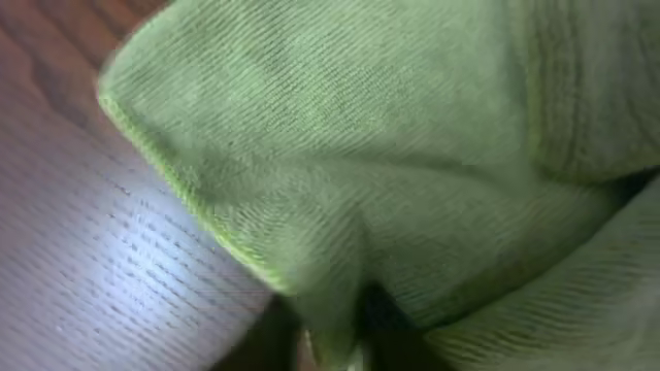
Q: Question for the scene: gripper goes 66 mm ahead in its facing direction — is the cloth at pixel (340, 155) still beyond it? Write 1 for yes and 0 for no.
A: 0
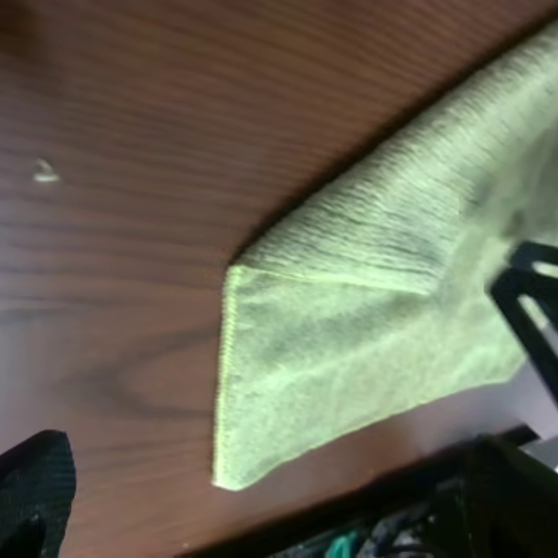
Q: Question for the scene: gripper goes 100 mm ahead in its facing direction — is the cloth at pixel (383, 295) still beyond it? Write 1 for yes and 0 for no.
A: 1
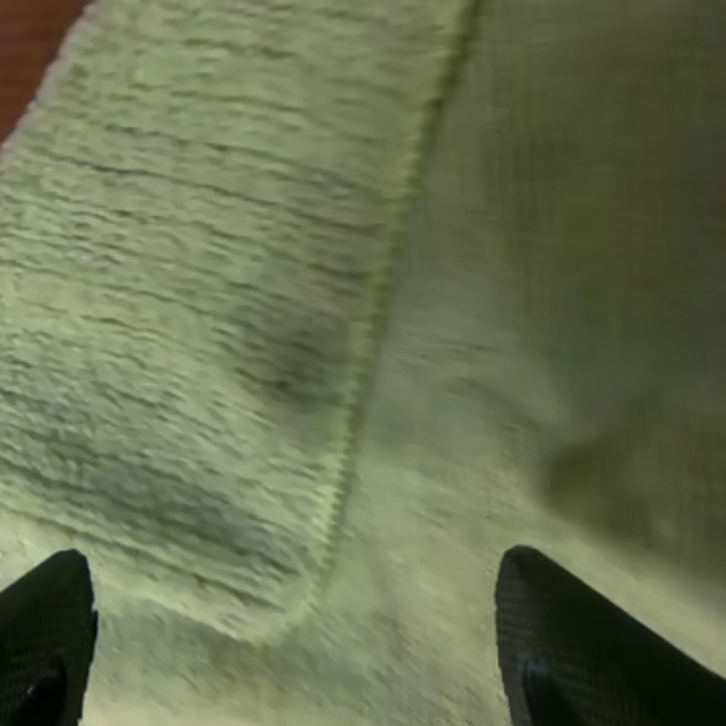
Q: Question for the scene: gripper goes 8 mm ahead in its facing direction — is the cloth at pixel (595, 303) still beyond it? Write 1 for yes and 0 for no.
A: 1
